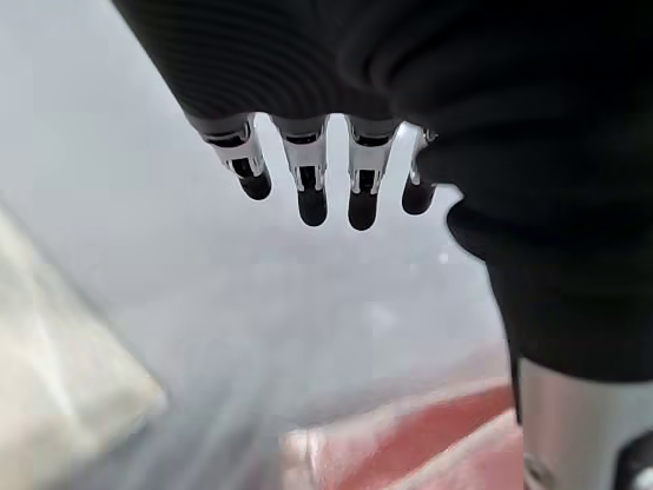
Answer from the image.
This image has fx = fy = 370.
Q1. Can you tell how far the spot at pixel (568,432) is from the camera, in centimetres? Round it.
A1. That's 7 cm.

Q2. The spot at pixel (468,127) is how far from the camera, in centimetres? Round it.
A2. Estimated at 6 cm.

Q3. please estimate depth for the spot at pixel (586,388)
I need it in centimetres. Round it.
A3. About 7 cm.

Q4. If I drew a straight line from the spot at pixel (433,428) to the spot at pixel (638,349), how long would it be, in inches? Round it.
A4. Approximately 8 in.

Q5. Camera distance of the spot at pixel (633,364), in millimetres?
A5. 63 mm from the camera.

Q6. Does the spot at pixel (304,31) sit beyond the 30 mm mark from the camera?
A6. yep

